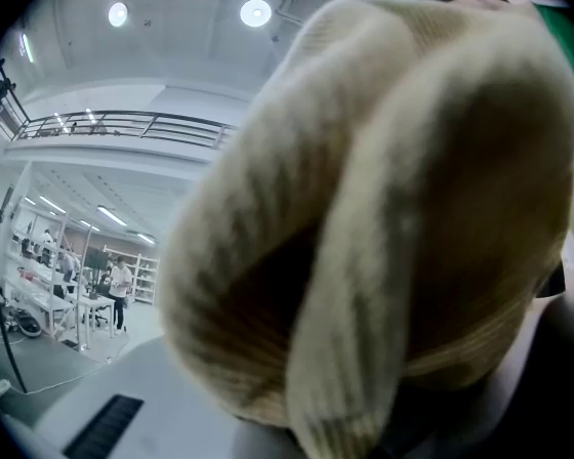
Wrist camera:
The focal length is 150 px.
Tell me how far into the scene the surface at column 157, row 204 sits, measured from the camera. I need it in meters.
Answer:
2.69 m
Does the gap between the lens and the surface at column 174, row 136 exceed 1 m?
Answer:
yes
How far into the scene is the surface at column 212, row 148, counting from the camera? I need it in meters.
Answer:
2.06 m
